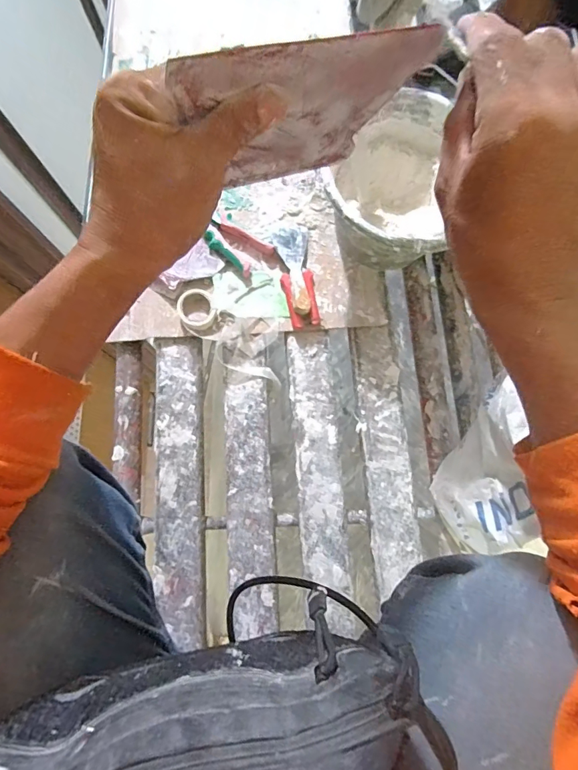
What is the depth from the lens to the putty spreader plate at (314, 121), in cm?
27.3
